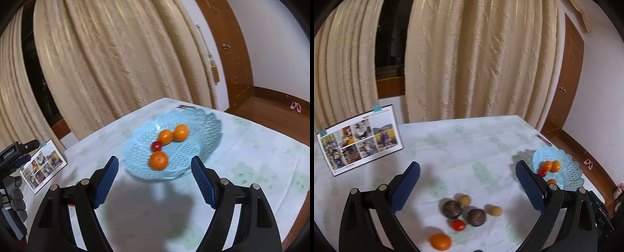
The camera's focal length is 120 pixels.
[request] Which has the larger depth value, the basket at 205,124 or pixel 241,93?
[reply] pixel 241,93
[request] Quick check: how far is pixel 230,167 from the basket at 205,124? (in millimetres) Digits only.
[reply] 119
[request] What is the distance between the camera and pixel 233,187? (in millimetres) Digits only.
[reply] 60
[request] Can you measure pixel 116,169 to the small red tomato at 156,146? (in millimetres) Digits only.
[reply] 175
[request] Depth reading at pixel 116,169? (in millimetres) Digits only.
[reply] 104
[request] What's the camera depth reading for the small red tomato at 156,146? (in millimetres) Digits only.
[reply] 274
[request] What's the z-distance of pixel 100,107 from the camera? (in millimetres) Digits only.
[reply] 768
